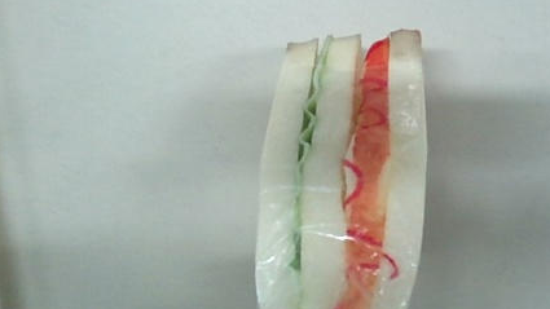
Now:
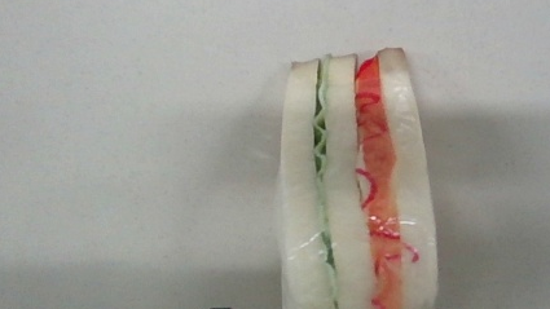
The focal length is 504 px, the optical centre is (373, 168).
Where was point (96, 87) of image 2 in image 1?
[190, 56]
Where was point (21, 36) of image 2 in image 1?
[123, 9]
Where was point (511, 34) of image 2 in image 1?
out of view
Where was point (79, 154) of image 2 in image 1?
[173, 120]
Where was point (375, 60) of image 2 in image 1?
moved
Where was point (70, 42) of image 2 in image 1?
[167, 13]
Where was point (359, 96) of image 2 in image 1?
moved
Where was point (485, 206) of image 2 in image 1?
out of view
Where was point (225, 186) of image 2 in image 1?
hidden
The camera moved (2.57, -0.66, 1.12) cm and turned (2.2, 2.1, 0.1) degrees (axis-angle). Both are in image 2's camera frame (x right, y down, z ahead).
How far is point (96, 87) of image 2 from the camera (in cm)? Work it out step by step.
In image 1: (190, 56)
Lens distortion: small
Without the rotation = (190, 56) rotated by (-2.2, -2.1, -0.1) degrees = (170, 75)
Disparity in x = 170 - 96 = 74 px
Pixels from centre = 170 - 373 = -203 px
Depth = (focal length * move right - pixels from centre * move ahead) / disparity = (504 * 2.57 - (-203) * 1.12) / 74 = (1295.28 - (-227.36)) / 74 = 1522.64 / 74 = 20.6 cm
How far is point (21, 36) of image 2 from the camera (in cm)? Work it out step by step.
In image 1: (123, 9)
Lens distortion: small
Without the rotation = (123, 9) rotated by (-2.2, -2.1, -0.1) degrees = (102, 28)
Disparity in x = 102 - 21 = 81 px
Pixels from centre = 102 - 373 = -271 px
Depth = (focal length * move right - pixels from centre * move ahead) / disparity = (504 * 2.57 - (-271) * 1.12) / 81 = (1295.28 - (-303.52)) / 81 = 1598.8 / 81 = 19.7 cm
